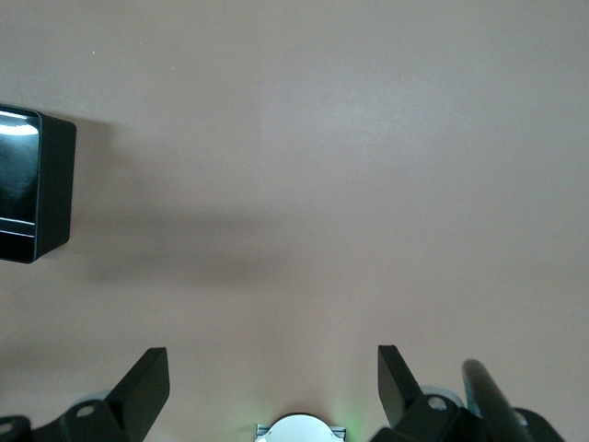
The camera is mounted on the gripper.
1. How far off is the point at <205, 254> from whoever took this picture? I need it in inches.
26.2 in
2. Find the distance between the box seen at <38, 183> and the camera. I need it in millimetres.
538 mm
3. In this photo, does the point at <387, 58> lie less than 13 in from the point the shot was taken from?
nope
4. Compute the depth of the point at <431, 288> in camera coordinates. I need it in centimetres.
67.6 cm
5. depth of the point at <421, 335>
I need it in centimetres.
69.2 cm
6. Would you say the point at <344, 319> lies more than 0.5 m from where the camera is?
yep
